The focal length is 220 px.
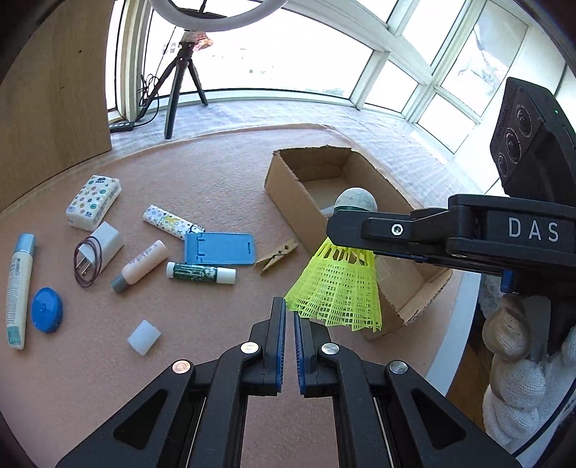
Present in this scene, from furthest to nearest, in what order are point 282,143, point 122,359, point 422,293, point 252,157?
point 282,143
point 252,157
point 422,293
point 122,359

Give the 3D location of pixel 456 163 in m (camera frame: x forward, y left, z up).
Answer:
(1.120, -1.149, 0.560)

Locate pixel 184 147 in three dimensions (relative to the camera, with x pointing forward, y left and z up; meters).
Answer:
(0.324, 0.179, 0.167)

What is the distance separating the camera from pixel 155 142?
316mm

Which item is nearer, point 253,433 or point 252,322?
point 253,433

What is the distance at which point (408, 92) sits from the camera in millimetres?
1043

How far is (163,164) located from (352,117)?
0.72 meters

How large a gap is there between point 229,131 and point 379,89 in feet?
3.26

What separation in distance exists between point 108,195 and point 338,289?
11.05 inches

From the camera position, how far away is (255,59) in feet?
1.52

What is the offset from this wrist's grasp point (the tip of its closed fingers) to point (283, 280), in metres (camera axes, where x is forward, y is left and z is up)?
(0.110, 0.005, -0.004)

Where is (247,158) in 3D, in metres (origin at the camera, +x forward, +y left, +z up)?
(0.349, 0.069, 0.145)

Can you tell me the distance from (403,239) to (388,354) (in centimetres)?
20.1

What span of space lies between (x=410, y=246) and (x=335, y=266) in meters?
0.04

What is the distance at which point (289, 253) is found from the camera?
0.26 metres

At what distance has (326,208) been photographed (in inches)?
12.72

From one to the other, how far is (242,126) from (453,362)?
0.59 meters

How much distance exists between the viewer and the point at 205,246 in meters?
0.22

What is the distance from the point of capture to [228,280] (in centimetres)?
21.0

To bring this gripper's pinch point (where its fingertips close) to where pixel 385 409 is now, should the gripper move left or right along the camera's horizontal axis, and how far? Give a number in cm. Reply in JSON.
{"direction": "right", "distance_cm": 3.1}

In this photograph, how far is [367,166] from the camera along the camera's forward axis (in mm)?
340

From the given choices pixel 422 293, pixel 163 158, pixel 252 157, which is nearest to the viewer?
pixel 422 293

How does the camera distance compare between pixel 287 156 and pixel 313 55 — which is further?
pixel 313 55

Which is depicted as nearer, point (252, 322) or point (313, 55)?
point (252, 322)

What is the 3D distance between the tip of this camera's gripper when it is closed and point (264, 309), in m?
0.09

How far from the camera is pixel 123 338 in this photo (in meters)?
0.15

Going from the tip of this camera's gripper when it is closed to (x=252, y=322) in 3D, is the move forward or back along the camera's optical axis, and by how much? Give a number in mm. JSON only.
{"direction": "forward", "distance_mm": 73}
